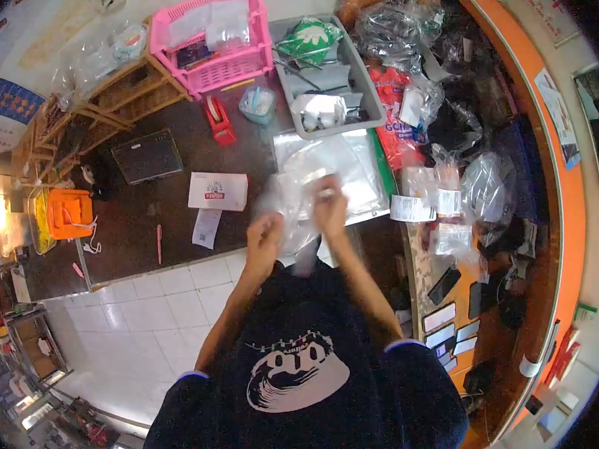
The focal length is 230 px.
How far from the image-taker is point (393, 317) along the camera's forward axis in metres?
0.41

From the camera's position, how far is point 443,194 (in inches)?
24.75

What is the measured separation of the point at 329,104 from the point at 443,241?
1.938 ft

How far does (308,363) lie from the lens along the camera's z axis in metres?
0.24

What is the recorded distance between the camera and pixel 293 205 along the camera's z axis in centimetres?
44.7

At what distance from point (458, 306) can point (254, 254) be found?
0.90 m

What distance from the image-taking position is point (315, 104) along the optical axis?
641mm

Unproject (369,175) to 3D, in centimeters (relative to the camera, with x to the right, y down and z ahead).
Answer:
(22.2, -15.2, 68.8)

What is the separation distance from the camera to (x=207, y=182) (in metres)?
0.63

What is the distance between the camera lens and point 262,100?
62.3cm

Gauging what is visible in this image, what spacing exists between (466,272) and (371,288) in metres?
0.67

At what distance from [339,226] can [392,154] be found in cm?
42.1

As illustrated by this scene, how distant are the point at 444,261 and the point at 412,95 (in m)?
0.62

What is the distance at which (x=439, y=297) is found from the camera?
76.3 cm

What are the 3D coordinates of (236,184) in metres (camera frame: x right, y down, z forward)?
(-0.182, -0.115, 0.642)

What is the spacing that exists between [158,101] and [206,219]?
50.2 centimetres

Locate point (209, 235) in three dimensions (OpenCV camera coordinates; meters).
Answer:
(-0.279, 0.034, 0.676)

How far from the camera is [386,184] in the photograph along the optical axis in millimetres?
713
